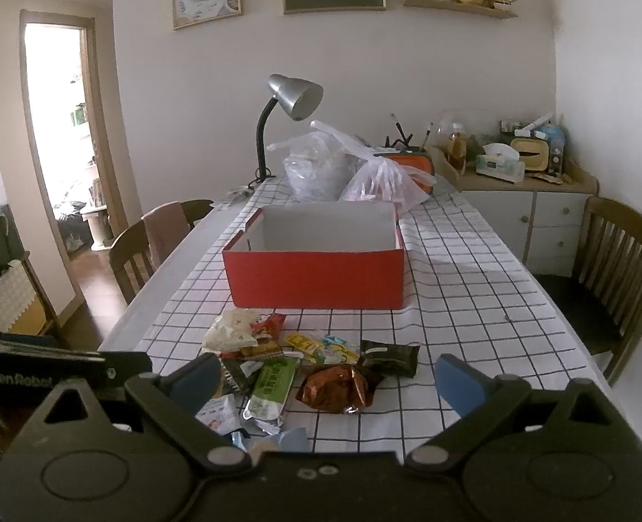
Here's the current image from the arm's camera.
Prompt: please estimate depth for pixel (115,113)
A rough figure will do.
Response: 2.30 m.

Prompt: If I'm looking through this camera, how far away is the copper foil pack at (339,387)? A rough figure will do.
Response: 0.35 m.

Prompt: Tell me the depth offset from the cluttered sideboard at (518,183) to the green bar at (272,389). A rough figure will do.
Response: -0.65 m.

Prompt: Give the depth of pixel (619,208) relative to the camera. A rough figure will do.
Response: 0.82 m.

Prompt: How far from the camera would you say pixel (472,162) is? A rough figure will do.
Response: 1.14 m.

